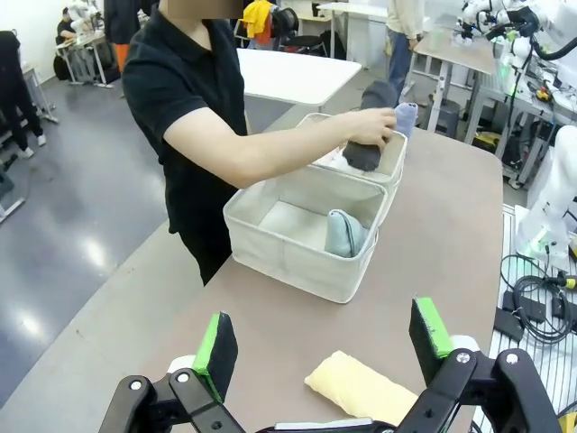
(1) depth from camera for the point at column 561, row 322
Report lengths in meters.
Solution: Estimated at 0.672 meters.
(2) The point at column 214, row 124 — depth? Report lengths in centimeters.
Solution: About 54.2 centimeters.
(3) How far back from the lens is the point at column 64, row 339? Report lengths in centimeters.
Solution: It's roughly 141.9 centimeters from the lens.
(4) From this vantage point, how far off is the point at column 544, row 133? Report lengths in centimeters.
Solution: It's roughly 178.0 centimeters from the lens.
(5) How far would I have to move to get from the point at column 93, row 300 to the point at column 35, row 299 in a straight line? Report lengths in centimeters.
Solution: That's roughly 49.2 centimeters.
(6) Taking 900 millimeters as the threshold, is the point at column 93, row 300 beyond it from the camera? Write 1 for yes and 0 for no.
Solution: 1
